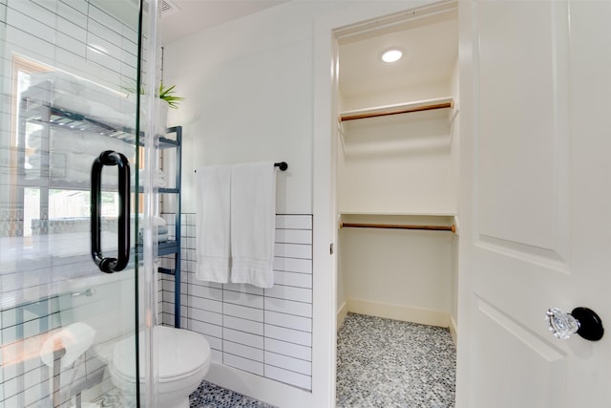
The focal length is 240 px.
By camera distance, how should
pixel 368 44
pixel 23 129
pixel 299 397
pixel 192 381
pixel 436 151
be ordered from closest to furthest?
pixel 23 129
pixel 192 381
pixel 299 397
pixel 368 44
pixel 436 151

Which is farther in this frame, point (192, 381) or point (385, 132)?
point (385, 132)

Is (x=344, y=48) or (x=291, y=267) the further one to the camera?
(x=344, y=48)

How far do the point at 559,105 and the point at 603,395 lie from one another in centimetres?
56

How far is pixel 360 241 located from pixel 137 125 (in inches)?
90.8

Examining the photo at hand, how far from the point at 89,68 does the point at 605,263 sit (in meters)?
1.45

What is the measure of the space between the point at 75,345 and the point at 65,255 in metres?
0.29

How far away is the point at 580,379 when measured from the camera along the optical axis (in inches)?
18.4

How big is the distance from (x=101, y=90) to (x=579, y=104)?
1.31 meters

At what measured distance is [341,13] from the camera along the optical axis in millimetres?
1273

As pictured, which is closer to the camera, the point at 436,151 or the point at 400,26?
the point at 400,26

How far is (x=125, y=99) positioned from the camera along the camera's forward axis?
2.50 feet

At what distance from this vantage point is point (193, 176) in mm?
1701

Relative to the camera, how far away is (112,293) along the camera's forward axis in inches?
30.5

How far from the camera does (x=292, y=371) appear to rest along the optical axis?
1380 millimetres

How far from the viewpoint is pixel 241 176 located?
144 cm

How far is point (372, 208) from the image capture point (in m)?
2.54

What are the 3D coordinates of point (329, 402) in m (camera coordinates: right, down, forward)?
(0.13, 1.07, 1.30)

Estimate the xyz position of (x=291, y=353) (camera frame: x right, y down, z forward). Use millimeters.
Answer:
(-79, 853, 1385)

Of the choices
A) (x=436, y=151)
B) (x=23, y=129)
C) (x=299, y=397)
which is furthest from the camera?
(x=436, y=151)

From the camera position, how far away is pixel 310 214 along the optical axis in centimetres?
137

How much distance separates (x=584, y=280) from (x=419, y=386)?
1.52m

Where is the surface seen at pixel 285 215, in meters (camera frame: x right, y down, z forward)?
(-0.12, 0.07, 1.43)
